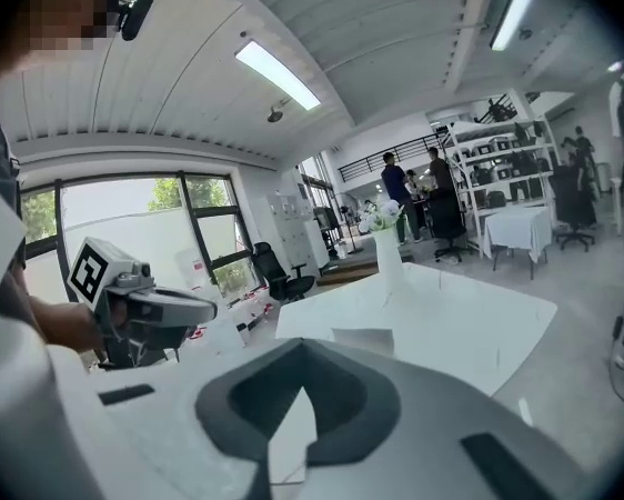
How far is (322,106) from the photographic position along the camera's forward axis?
2189 mm

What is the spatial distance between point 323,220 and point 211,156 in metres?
3.136

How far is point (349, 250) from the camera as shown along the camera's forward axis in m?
4.265

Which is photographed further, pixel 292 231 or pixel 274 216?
pixel 292 231

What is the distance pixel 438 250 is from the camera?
249.1cm

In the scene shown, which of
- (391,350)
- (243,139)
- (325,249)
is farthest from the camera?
(325,249)

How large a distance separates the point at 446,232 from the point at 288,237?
2.600 m

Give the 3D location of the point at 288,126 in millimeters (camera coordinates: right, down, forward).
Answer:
(-394, -2134, 2491)

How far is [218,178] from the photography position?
8.737ft

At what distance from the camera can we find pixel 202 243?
84.69 inches

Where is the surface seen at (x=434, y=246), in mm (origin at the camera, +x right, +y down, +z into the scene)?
(2250, -88, 2680)

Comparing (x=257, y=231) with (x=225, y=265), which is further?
(x=257, y=231)

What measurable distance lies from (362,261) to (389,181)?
1.570 meters

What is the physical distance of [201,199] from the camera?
2.351m

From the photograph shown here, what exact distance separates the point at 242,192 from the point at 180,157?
1.179 m

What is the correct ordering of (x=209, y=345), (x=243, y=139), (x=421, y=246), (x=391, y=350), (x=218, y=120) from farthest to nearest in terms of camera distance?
(x=421, y=246)
(x=243, y=139)
(x=218, y=120)
(x=209, y=345)
(x=391, y=350)

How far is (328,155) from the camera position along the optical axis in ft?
15.214

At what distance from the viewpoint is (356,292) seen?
2.250 feet

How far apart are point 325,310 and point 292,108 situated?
2.785 metres

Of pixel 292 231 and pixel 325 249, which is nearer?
pixel 292 231

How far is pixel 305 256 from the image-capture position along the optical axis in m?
3.181

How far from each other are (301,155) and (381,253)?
11.393 ft

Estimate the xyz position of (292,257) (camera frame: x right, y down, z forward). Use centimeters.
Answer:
(-33.1, 12.2, 280.4)
